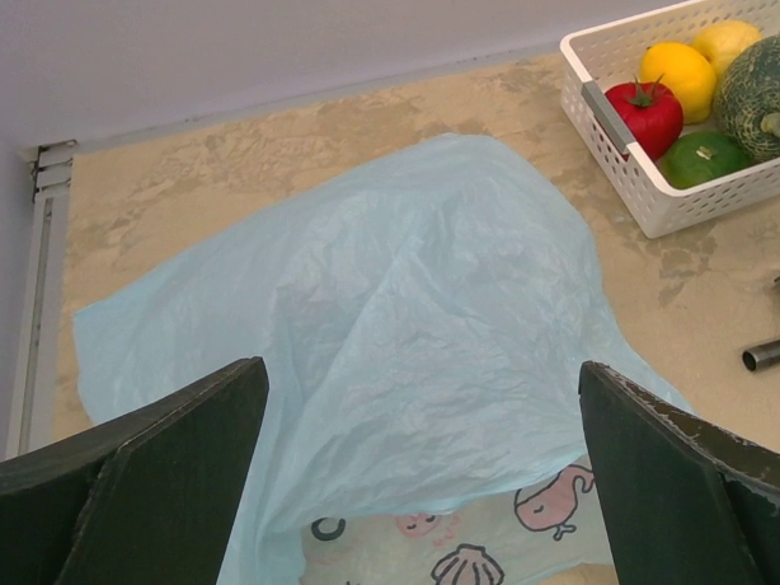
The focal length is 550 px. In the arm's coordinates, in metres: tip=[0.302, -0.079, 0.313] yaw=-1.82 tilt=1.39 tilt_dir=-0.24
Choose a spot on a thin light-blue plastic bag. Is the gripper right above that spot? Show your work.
Thin light-blue plastic bag: pixel (405, 286)
Spot straight below the gripper: (444, 477)
Gap right in the picture ≈ -0.020 m
Gap up in the picture ≈ 0.093 m
Picture right, in the arm's axes = (cos(yaw), sin(yaw)) = (cos(-1.82), sin(-1.82)) = (-0.247, -0.969)
Picture up, in the arm's axes = (-sin(yaw), cos(yaw)) = (0.969, -0.247)
Move = gap right · picture right + gap up · picture up = -0.020 · (-0.247, -0.969) + 0.093 · (0.969, -0.247) = (0.095, -0.004) m
Target = tip + move = (0.302, -0.079) + (0.095, -0.004) = (0.397, -0.083) m
Length of the move = √(0.095² + (-0.004)²) = 0.095 m
Lined up (within 0.02 m)? 0.095 ≥ 0.02, so no
